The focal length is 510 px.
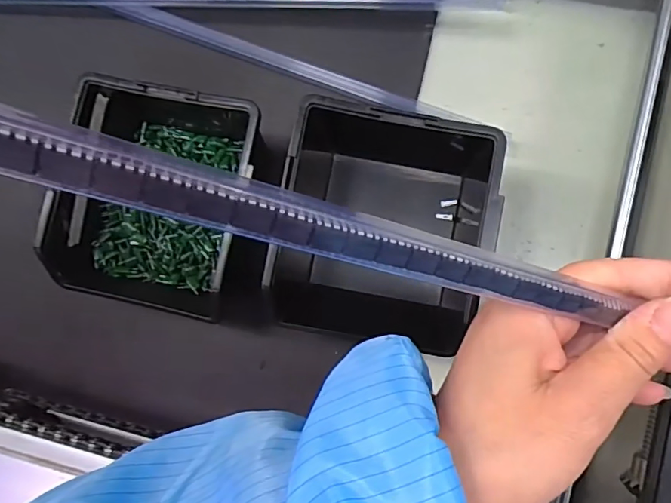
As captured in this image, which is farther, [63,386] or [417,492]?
[63,386]

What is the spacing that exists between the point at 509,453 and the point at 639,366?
0.05 m

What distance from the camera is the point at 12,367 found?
1.236 ft

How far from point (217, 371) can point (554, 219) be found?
26.1cm

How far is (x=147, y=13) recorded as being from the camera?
400 mm

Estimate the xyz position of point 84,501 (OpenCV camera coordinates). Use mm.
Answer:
(-95, 97, 206)

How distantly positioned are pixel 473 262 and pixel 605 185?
9.44 inches

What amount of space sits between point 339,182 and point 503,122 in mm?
122

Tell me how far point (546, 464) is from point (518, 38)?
0.30 metres

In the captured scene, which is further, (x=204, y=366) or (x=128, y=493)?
(x=204, y=366)

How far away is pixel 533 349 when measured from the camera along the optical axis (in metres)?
0.17

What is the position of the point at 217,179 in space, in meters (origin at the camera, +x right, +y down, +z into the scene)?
(-0.027, -0.017, 0.125)

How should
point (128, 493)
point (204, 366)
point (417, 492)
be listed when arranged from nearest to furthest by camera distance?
point (417, 492), point (128, 493), point (204, 366)

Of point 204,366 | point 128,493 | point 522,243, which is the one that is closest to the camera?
point 128,493

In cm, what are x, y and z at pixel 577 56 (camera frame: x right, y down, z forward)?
(16.8, -13.5, 34.3)

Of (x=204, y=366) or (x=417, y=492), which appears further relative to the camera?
(x=204, y=366)

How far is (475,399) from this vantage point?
0.16 meters

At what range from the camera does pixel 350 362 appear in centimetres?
18.8

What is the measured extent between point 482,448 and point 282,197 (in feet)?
0.33

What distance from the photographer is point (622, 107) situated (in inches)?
13.19

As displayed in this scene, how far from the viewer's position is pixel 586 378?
158 mm

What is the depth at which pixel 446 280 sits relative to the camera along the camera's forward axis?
149mm

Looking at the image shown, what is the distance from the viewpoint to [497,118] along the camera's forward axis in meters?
0.35
